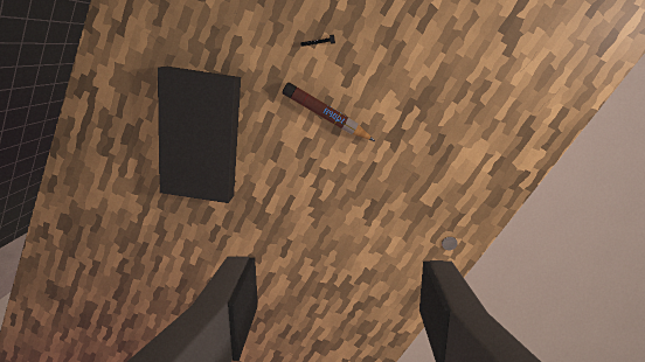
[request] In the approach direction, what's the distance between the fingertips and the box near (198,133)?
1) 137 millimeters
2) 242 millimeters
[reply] 2) 242 millimeters
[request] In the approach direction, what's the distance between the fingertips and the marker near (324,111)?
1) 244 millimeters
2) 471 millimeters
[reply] 1) 244 millimeters
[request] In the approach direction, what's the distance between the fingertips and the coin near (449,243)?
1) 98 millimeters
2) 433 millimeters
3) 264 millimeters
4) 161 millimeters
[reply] 3) 264 millimeters
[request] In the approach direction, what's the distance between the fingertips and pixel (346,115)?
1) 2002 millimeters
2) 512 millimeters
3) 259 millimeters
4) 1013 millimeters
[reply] 3) 259 millimeters
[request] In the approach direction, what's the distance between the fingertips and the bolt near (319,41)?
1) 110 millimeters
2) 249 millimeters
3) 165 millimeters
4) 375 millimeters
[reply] 2) 249 millimeters
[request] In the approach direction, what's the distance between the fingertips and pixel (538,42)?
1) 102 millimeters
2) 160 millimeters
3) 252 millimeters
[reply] 3) 252 millimeters
